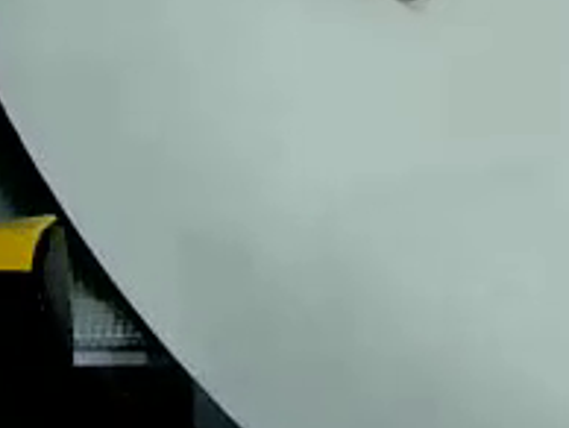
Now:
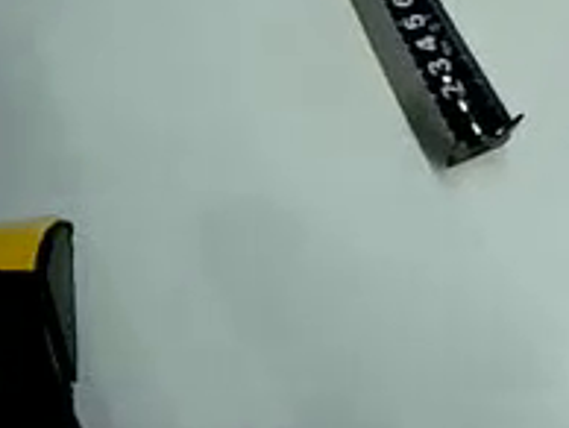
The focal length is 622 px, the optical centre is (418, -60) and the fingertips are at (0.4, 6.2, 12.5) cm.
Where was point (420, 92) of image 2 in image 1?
out of view
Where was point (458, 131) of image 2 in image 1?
out of view
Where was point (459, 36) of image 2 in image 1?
out of view
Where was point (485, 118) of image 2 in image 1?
out of view
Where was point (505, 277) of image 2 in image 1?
[482, 53]
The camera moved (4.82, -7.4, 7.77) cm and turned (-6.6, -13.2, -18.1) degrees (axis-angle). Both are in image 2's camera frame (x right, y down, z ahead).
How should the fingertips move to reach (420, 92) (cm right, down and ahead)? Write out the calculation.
Match in image 1: out of view, so can't triangulate
Depth ≈ 21.0 cm
Right of the camera ≈ 0.1 cm
Down from the camera ≈ 5.3 cm
From the fingertips = (right, down, depth) - fingertips = (0.1, 5.3, 21.0) - (0.4, 6.2, 12.5) = (-0.3, -0.9, 8.5) cm
Between the fingers? no
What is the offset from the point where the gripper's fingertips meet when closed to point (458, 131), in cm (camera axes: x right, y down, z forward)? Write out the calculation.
Match in image 1: out of view, so can't triangulate
Depth ≈ 19.8 cm
Right of the camera ≈ 1.3 cm
Down from the camera ≈ 6.3 cm
From the fingertips = (right, down, depth) - fingertips = (1.3, 6.3, 19.8) - (0.4, 6.2, 12.5) = (0.9, 0.1, 7.3) cm
Between the fingers? no
